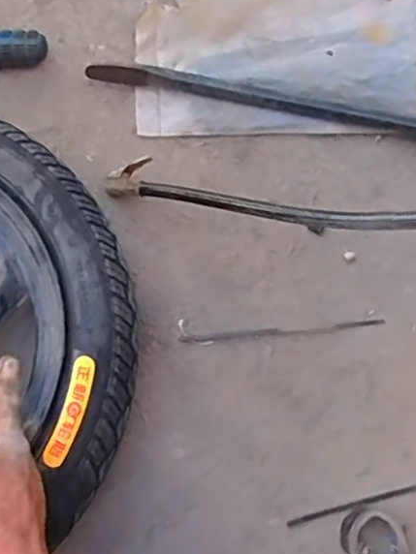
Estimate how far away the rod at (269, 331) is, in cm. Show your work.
Endpoints: (178, 340), (383, 324)
True span ~ 15.5 cm
Apparent span = sqrt((383 - 178)**2 + (340 - 324)**2) = 206 px
Focal length ~ 650 px
Depth = focal length * true span / apparent span = 650 * 15.5 / 206 = 48.9 cm
